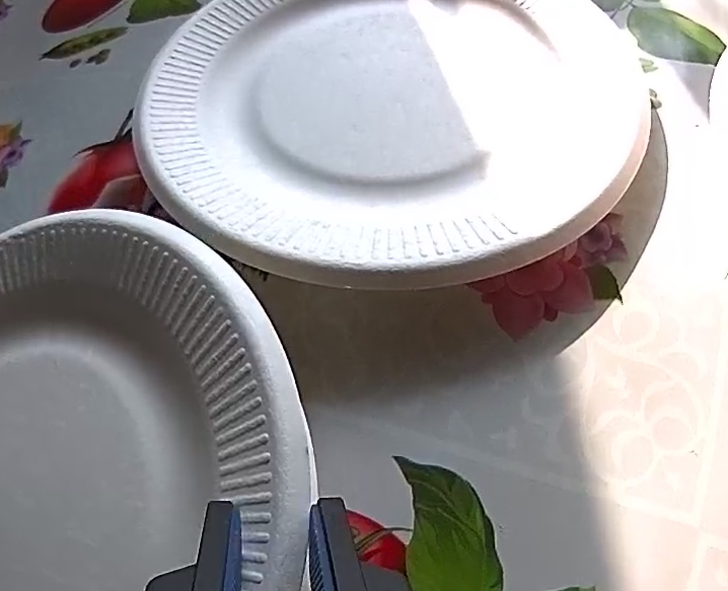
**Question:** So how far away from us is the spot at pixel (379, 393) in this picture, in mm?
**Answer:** The depth is 163mm.

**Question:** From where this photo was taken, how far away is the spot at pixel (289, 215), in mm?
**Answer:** It's 180mm away.

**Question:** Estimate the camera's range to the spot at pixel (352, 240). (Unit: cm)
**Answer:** Roughly 17.1cm from the viewpoint.

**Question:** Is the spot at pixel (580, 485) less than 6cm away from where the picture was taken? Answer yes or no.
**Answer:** no

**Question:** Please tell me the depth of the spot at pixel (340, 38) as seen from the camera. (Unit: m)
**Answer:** Roughly 0.232m from the viewpoint.

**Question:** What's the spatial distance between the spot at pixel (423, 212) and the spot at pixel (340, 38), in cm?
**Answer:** Close to 9.6cm.

